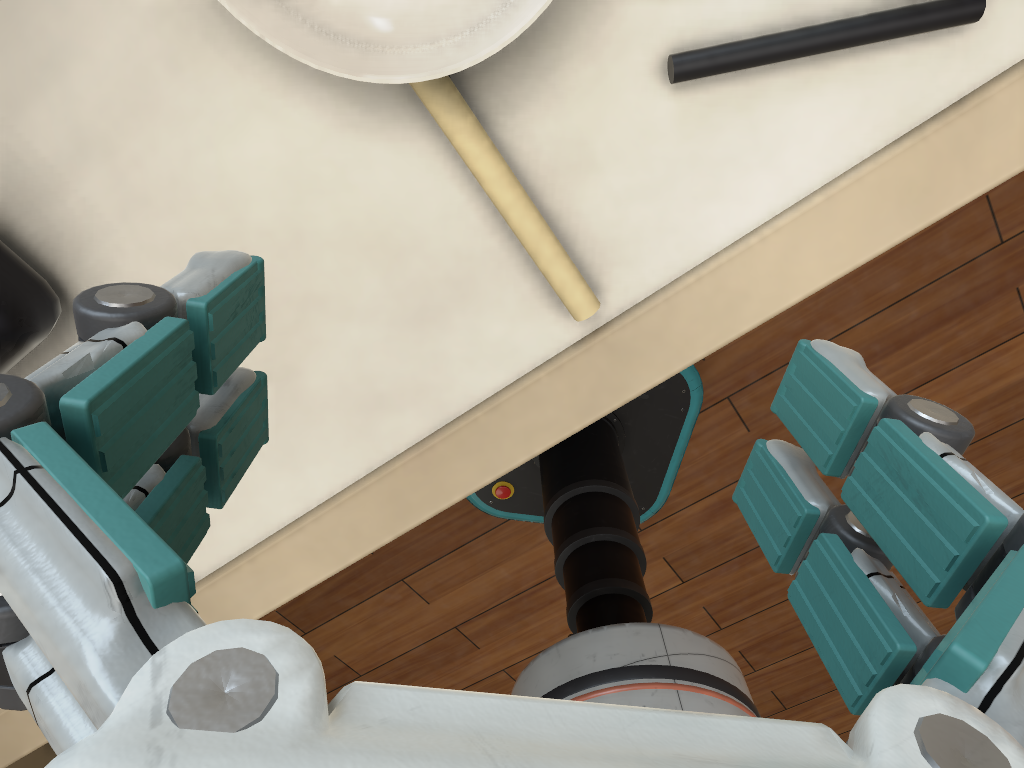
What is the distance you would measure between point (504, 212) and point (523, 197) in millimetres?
11

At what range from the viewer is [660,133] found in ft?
0.959

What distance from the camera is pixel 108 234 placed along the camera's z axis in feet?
1.020

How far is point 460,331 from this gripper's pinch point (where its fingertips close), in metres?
0.196

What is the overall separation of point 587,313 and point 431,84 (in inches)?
5.09

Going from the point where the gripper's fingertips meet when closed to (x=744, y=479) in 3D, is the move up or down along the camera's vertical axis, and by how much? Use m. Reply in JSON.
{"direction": "down", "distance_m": 0.023}

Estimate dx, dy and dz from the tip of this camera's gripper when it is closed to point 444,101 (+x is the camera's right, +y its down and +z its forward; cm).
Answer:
(-3.2, -12.4, 12.1)

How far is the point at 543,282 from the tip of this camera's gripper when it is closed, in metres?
0.187

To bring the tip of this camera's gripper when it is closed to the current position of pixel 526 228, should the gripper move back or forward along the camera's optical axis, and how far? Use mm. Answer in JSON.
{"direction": "forward", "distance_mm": 148}

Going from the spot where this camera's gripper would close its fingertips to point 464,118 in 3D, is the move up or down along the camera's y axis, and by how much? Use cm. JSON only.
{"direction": "up", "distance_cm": 11.9}

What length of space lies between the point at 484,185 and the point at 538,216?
0.097 ft

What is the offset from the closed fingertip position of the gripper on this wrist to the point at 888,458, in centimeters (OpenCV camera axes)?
(6.4, 1.2, -3.9)

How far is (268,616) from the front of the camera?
1788 mm

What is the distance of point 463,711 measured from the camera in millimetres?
53

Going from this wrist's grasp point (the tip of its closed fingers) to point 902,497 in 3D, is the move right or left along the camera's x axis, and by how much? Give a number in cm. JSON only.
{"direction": "right", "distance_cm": 6.4}

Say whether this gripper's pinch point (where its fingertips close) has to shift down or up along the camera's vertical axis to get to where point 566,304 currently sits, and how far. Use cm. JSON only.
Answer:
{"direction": "up", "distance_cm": 4.2}

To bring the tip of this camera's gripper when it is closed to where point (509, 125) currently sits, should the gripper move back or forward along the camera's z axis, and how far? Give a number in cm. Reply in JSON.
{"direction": "forward", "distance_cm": 14.1}

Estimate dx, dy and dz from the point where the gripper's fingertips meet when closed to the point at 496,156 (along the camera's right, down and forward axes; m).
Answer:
(-0.010, -0.106, 0.135)

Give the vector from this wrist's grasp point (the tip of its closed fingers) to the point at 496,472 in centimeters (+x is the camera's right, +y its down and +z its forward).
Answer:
(-1.2, 5.3, 23.2)

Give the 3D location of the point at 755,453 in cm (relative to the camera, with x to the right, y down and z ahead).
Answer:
(6.1, 1.7, 15.5)
